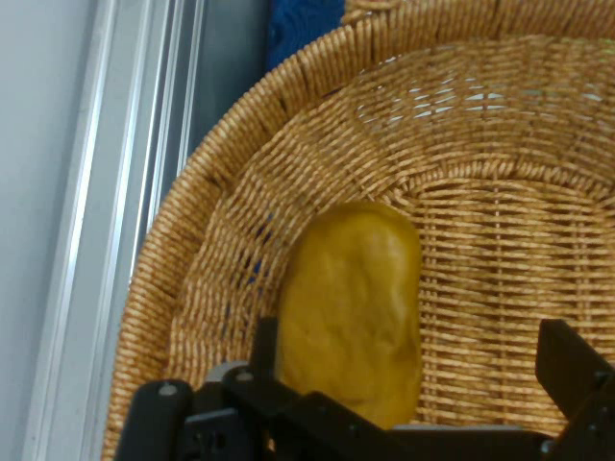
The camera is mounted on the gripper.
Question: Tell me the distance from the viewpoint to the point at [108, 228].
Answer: about 37.5 cm

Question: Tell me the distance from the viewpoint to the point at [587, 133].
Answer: about 24.1 cm

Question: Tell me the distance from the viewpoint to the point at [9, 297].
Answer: about 34.7 cm

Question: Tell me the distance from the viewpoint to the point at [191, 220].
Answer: about 21.8 cm

